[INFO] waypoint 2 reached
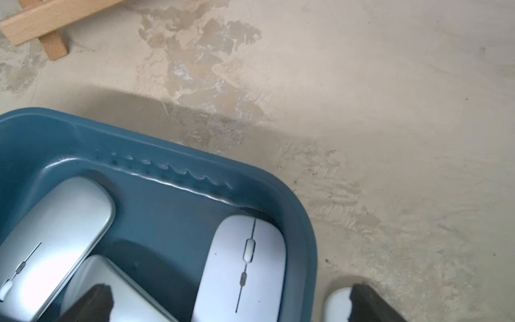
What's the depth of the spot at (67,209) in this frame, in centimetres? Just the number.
20.9
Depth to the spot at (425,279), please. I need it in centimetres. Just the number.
23.8
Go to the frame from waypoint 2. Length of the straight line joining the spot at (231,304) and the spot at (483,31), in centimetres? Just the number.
34.3
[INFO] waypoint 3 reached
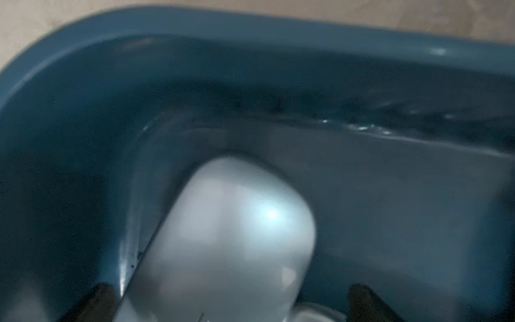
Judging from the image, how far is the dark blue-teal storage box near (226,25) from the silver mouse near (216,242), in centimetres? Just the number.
7.1
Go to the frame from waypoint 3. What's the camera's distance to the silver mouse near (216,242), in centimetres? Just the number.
10.1
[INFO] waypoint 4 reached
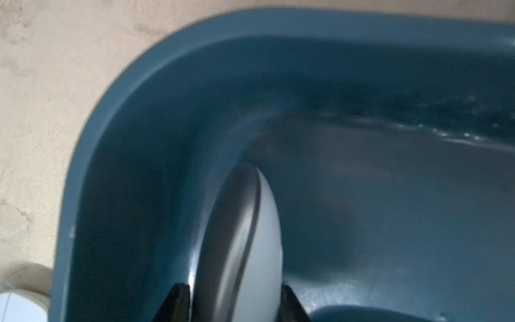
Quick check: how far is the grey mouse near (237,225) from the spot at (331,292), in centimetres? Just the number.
6.7
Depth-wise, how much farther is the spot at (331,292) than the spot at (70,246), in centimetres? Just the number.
5.8
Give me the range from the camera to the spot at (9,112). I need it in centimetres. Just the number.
14.2
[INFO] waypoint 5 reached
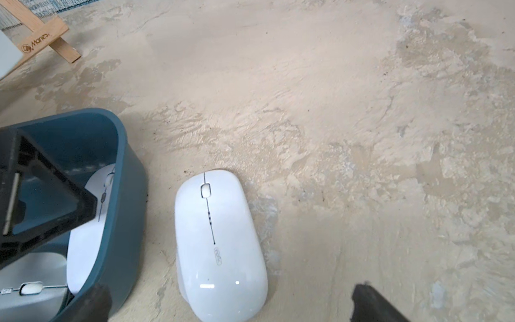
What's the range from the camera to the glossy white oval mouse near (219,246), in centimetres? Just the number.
19.5
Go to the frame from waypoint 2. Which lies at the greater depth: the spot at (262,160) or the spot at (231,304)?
spot at (262,160)
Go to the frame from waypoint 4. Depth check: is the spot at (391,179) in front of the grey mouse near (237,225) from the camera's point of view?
no
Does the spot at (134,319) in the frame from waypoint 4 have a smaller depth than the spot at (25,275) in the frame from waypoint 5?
yes
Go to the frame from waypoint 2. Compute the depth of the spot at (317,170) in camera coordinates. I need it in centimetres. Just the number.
25.4
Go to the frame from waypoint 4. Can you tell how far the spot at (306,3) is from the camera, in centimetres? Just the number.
11.8
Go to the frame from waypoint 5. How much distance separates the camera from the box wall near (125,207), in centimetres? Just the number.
20.2
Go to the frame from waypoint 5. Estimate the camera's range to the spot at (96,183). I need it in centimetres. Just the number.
24.5
